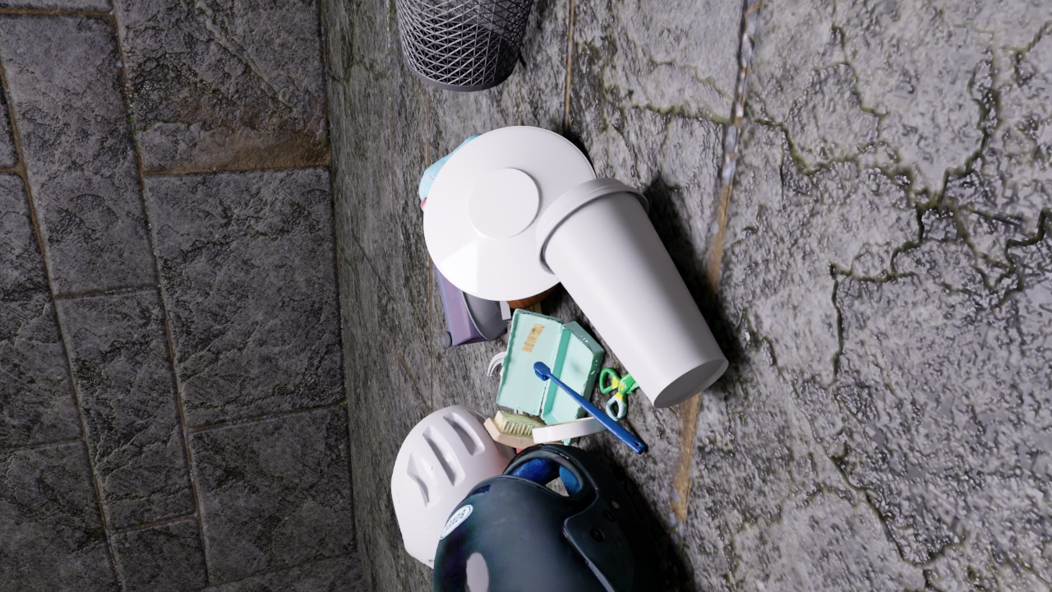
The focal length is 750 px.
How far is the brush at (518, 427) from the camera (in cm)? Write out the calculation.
Edge pixels: (483, 423), (545, 424)
Physical span across the view ≈ 9.0 cm
Span in the image = √((545 - 483)² + (424 - 423)²) = 62 px
Distance = focal length × physical span / span in the image = 750 × 9.0 / 62 = 108.9 cm
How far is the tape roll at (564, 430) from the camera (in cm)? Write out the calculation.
Edge pixels: (532, 438), (600, 423)
Physical span across the view ≈ 8.9 cm
Span in the image = √((600 - 532)² + (438 - 423)²) = 70 px
Distance = focal length × physical span / span in the image = 750 × 8.9 / 70 = 95.4 cm
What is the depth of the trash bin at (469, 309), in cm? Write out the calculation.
Edge pixels: (445, 278), (445, 346)
Physical span across the view ≈ 11.9 cm
Span in the image = 346 - 278 = 68 px
Distance = focal length × physical span / span in the image = 750 × 11.9 / 68 = 131.2 cm
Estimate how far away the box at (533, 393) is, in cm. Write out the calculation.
Edge pixels: (576, 321), (543, 421)
Physical span across the view ≈ 14.3 cm
Span in the image = √((576 - 543)² + (421 - 321)²) = 105 px
Distance = focal length × physical span / span in the image = 750 × 14.3 / 105 = 102.1 cm
